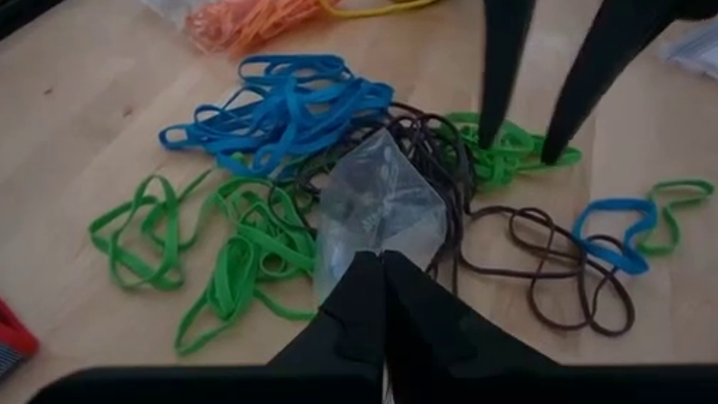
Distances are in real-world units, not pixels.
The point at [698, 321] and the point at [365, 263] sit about 8.6 in from each other.
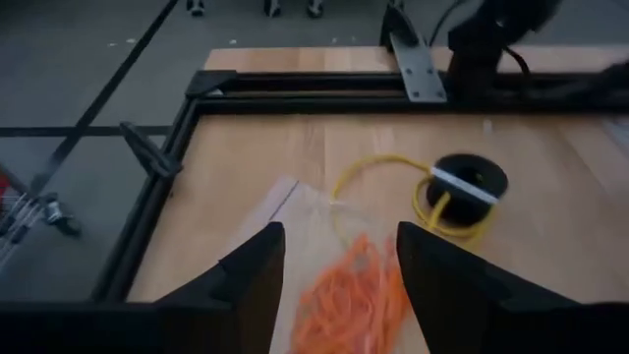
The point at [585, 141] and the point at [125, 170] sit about 61.3 in from each other.
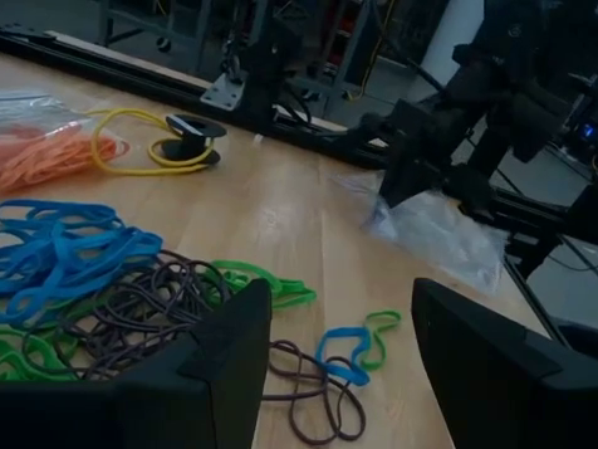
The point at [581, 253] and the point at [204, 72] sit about 116.1 in from each other.
